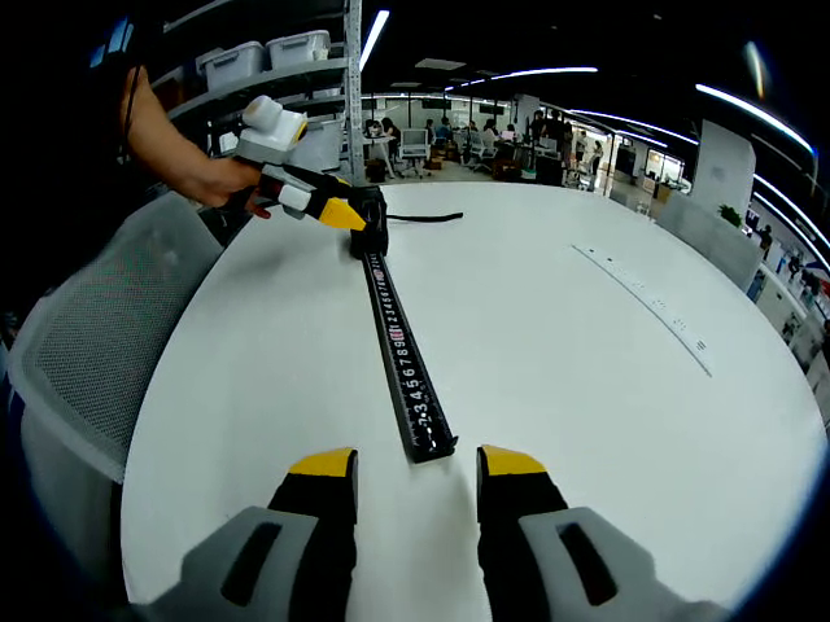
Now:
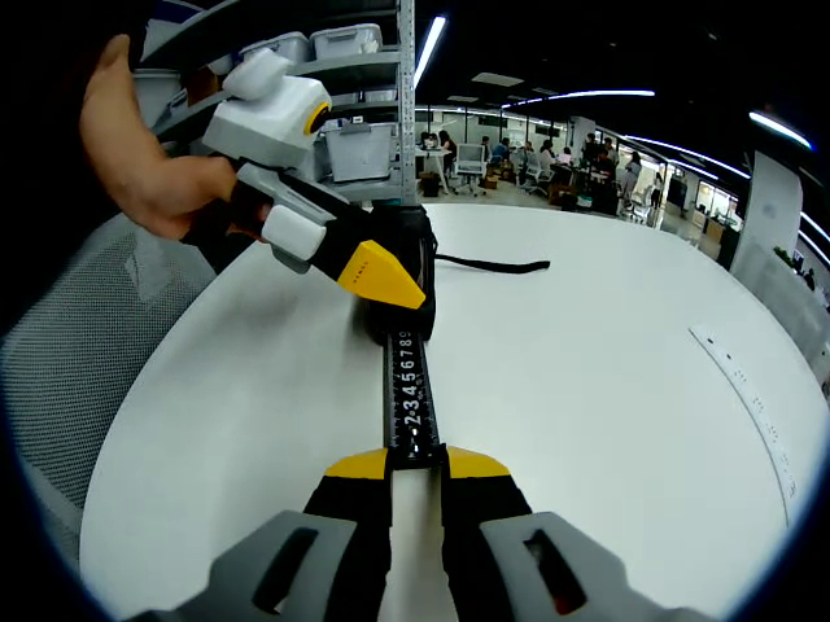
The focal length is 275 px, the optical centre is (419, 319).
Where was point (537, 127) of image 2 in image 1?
[481, 106]
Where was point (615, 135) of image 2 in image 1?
[560, 110]
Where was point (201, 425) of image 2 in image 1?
[257, 310]
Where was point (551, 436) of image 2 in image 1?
[454, 283]
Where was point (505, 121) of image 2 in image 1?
[448, 102]
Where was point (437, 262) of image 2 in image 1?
[387, 220]
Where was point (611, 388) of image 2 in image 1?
[494, 266]
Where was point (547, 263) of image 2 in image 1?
[463, 213]
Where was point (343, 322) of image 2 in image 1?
[334, 253]
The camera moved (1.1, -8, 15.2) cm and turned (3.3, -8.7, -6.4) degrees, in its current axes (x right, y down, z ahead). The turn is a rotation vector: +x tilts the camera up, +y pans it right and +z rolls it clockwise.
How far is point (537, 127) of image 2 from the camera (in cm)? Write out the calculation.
Same point in image 1: (481, 106)
Lens distortion: too large to triangulate
Depth by eye ≈ 459.2 cm
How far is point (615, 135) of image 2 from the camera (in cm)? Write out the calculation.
Same point in image 1: (560, 110)
Lens distortion: too large to triangulate
Depth by eye ≈ 389.2 cm
